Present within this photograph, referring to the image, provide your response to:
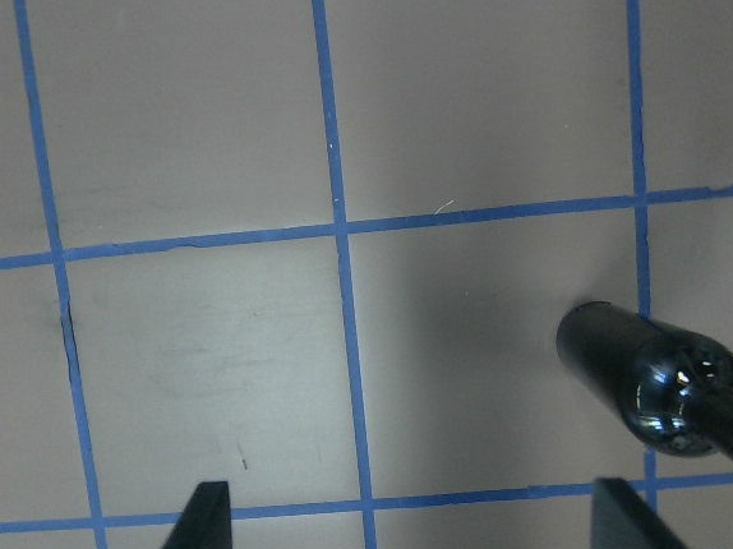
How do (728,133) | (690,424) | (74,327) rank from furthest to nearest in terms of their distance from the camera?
1. (74,327)
2. (728,133)
3. (690,424)

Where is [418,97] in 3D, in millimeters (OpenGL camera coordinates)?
(41, 140, -470)

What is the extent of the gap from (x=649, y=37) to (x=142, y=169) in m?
0.415

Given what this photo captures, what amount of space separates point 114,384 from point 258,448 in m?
0.135

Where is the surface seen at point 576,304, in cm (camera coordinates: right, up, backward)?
(17.1, -2.5, -48.3)

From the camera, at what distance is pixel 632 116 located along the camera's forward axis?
0.465m

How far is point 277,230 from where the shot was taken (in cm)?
48.5

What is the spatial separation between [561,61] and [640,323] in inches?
8.54

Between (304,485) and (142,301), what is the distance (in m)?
0.209

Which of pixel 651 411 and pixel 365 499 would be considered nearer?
pixel 651 411

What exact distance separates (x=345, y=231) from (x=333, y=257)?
23mm

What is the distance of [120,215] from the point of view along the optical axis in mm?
488

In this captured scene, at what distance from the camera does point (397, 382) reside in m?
0.496

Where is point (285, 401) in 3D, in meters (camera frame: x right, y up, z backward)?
(-0.069, -0.108, -0.501)

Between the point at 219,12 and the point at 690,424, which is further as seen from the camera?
the point at 219,12

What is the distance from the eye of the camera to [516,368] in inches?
19.33

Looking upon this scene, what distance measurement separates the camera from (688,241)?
47.5cm

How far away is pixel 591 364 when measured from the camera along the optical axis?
387mm

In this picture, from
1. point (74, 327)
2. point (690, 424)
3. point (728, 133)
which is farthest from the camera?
point (74, 327)

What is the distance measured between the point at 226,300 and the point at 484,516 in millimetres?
287

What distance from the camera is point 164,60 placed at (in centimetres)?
47.3

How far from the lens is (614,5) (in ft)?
1.498
